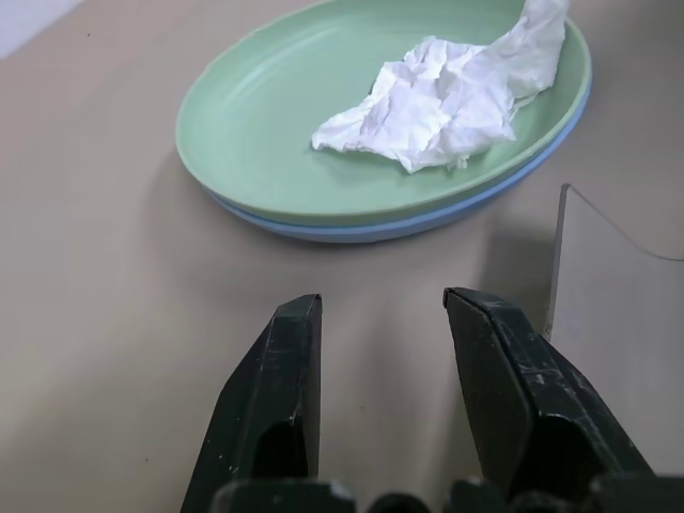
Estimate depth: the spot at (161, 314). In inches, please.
6.9 inches
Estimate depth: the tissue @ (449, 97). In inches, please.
7.3 inches
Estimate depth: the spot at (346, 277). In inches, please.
6.5 inches
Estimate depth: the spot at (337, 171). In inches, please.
7.6 inches
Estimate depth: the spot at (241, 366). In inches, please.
2.9 inches
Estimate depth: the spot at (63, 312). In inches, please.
7.4 inches
